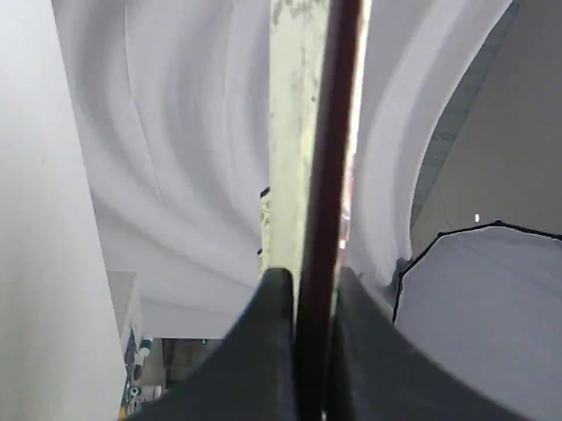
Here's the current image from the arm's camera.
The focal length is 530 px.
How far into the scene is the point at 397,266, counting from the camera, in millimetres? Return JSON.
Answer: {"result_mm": 1897}
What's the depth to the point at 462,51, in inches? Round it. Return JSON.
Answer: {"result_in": 51}
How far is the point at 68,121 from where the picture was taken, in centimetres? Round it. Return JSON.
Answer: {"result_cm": 37}
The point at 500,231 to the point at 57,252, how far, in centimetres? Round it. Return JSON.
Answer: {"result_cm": 191}
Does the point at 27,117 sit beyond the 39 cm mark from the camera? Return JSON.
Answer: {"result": false}
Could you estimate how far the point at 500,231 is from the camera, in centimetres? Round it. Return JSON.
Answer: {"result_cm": 200}
